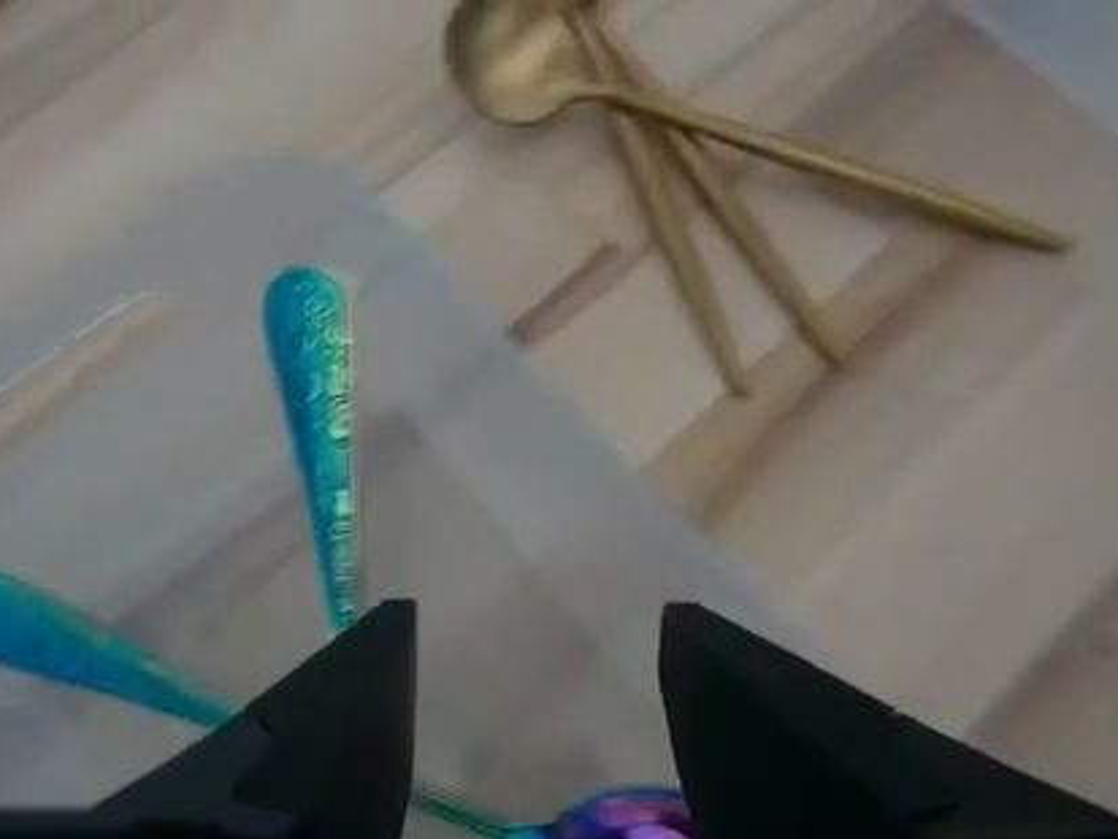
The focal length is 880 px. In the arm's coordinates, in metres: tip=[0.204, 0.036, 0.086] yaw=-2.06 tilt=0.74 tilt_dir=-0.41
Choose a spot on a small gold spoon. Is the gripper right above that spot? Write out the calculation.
Small gold spoon: at (523, 79)
Where the gripper would land: (546, 741)
Error right in the picture ≈ -0.001 m
Error up in the picture ≈ 0.182 m
Picture right, in the arm's axes = (cos(yaw), sin(yaw)) = (cos(-2.06), sin(-2.06)) = (-0.470, -0.883)
Picture up, in the arm's axes = (-sin(yaw), cos(yaw)) = (0.883, -0.470)
Move = error right × picture right + error up × picture up = -0.001 × (-0.470, -0.883) + 0.182 × (0.883, -0.470) = (0.161, -0.085) m
Goal = tip + move = (0.204, 0.036) + (0.161, -0.085) = (0.365, -0.049) m
Length of the move = √(0.161² + (-0.085)²) = 0.182 m
Lined up (within 0.02 m)? 0.182 ≥ 0.02, so no
